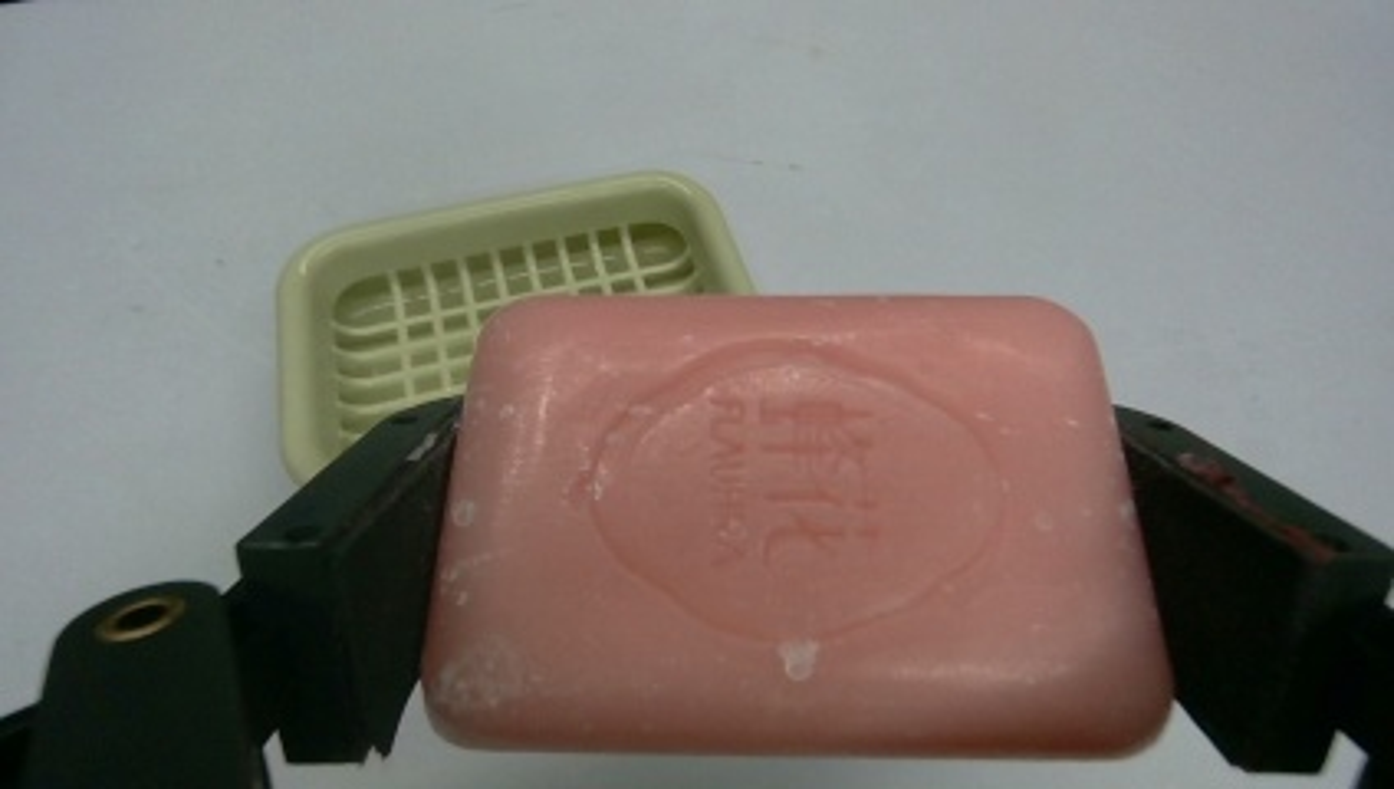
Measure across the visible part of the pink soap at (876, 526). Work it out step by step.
Actual size: about 7.3 cm
Edges: (445, 526), (1135, 526)
Size in the image = 1135 - 445 = 690 px
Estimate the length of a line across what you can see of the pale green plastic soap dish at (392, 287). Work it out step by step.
Actual size: about 12.2 cm
Edges: (280, 373), (704, 193)
Size in the image = sqrt((704 - 280)^2 + (373 - 193)^2) = 461 px
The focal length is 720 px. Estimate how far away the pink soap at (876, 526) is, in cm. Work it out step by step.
Distance from the camera = focal length * actual size / size in the image = 720 * 7.3 / 690 = 7.6 cm
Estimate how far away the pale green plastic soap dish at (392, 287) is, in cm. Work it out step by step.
Distance from the camera = focal length * actual size / size in the image = 720 * 12.2 / 461 = 19.1 cm
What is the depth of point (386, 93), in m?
0.27
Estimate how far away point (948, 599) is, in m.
0.07
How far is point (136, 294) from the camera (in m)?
0.22
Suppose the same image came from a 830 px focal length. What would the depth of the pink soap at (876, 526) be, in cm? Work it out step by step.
Distance from the camera = focal length * actual size / size in the image = 830 * 7.3 / 690 = 8.8 cm
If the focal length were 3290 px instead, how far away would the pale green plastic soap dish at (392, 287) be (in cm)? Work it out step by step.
Distance from the camera = focal length * actual size / size in the image = 3290 * 12.2 / 461 = 87.1 cm
